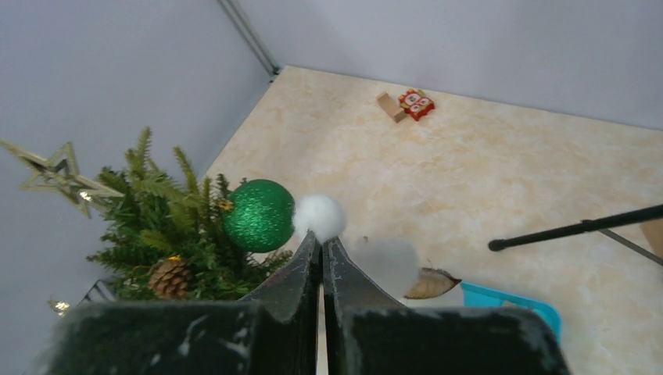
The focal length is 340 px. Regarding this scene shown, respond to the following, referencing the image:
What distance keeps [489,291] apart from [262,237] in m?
0.336

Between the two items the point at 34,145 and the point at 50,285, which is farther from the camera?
the point at 50,285

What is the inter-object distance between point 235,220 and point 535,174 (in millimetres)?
490

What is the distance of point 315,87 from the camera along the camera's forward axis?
869 millimetres

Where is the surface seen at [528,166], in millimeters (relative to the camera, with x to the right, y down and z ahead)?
(332, -40, 568)

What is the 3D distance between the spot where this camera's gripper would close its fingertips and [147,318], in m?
0.117

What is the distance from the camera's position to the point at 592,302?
447mm

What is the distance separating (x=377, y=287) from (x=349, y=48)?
75.5cm

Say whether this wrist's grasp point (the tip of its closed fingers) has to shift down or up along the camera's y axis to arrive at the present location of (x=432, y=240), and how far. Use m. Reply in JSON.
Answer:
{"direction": "down", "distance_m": 0.064}

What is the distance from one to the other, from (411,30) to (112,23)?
1.946 feet

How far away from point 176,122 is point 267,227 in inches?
25.44

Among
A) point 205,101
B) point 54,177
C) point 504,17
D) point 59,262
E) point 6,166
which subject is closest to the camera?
point 54,177

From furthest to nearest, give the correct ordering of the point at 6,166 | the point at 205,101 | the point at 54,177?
the point at 205,101
the point at 6,166
the point at 54,177

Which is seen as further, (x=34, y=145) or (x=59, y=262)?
(x=59, y=262)

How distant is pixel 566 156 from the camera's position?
55.2 centimetres

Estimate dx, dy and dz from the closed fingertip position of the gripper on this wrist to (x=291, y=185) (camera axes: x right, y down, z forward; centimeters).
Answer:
(-8.4, -3.0, 59.1)

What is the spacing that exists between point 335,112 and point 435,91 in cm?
22.8

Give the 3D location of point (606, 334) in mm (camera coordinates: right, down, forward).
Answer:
(350, 185, 426)

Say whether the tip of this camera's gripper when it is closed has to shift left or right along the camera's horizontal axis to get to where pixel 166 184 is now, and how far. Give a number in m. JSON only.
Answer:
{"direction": "left", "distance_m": 0.139}

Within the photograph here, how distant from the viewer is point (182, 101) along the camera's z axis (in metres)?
0.840

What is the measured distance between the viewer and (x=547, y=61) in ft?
1.729

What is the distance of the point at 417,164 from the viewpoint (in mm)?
649

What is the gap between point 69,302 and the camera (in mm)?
787

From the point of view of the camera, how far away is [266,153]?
2.687 ft

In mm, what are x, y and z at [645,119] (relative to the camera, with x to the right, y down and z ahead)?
(487, -110, 519)

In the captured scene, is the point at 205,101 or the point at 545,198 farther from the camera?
the point at 205,101

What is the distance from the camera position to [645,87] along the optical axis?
18.90 inches
